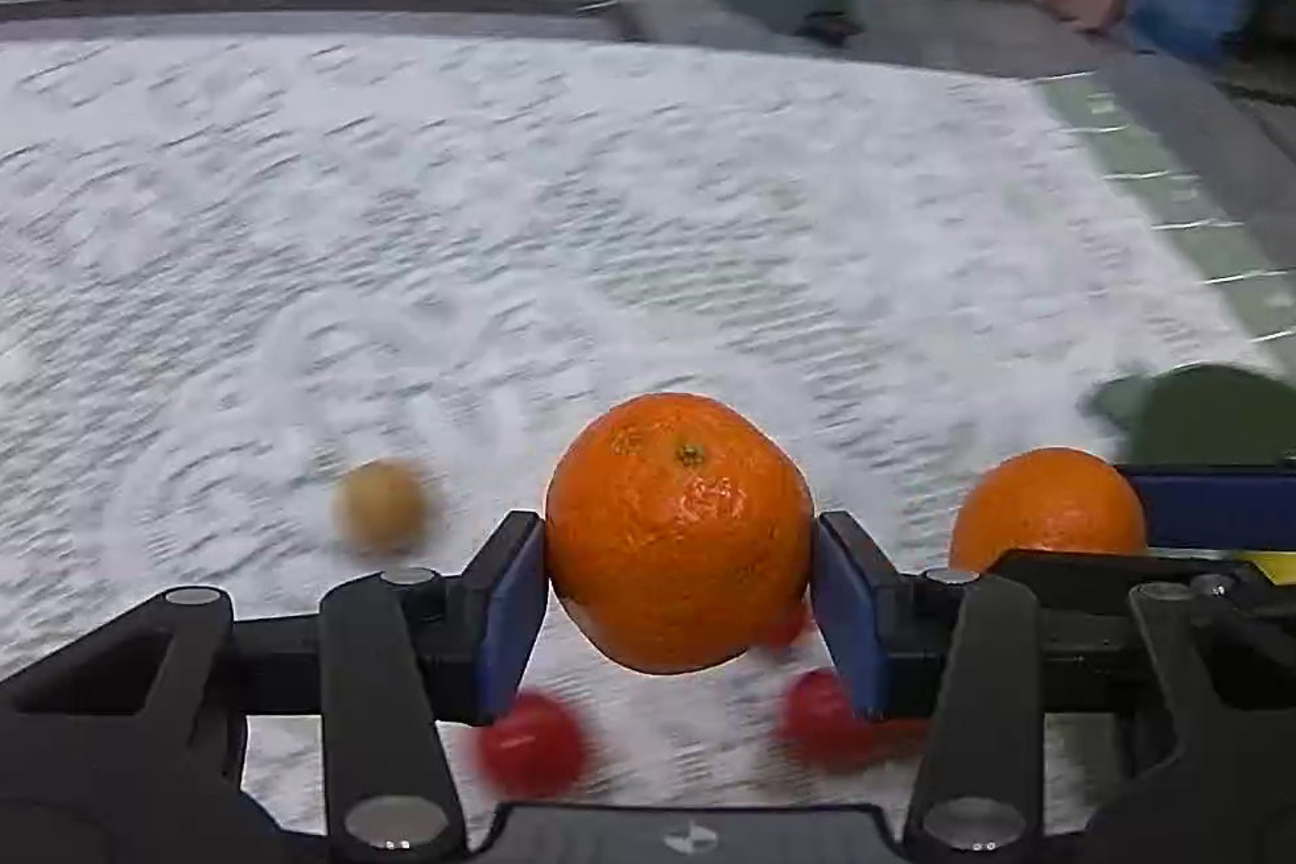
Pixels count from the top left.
Tell me the distance from the camera to the red tomato at (x=533, y=751). In centimetres, please. Round it.
Answer:
Roughly 22 centimetres.
Compute the norm of the vector from the orange at (x=680, y=519) to the red tomato at (x=533, y=751). In centimetres, please. Round it.
Answer:
Just about 12 centimetres.
Give me the width of the orange at (x=680, y=519), please. In centimetres, please. Round it.
Answer:
Looks like 4 centimetres.
